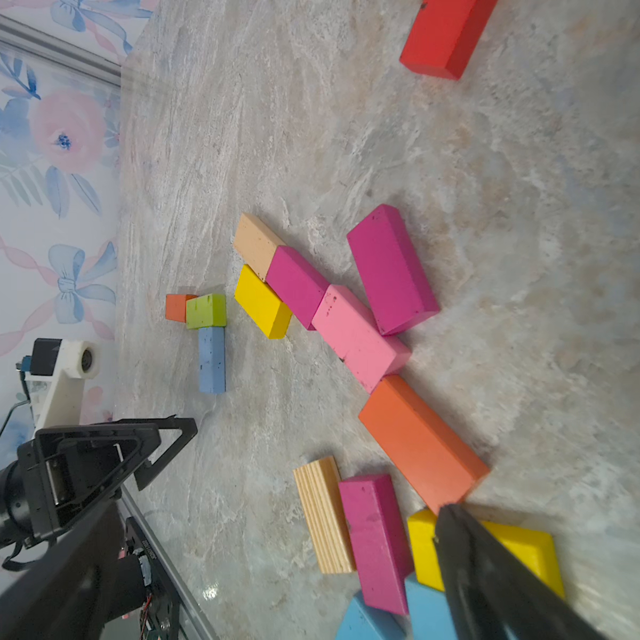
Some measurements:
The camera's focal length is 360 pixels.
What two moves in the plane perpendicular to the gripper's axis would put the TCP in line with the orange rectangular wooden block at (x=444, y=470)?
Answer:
Right: 7.2 centimeters and down: 4.3 centimeters
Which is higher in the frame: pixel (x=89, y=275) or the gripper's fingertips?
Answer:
Pixel (x=89, y=275)
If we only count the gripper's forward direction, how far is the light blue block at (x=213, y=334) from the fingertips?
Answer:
24.2 centimeters
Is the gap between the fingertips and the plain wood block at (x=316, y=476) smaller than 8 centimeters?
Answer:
No
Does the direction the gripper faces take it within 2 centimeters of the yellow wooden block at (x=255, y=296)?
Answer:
No
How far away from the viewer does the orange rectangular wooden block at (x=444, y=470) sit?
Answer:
16.5 centimeters
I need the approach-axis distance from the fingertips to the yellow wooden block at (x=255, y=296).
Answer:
20.6 centimeters
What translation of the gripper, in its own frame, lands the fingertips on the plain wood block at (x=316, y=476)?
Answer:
Right: 1.9 centimeters, down: 10.1 centimeters and forward: 10.3 centimeters
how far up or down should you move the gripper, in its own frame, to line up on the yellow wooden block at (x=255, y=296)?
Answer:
Down: 2.6 centimeters
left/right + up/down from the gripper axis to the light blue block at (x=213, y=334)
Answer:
Left: 7.2 centimeters and down: 7.9 centimeters
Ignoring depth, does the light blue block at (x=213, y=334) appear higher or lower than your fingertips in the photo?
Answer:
Higher
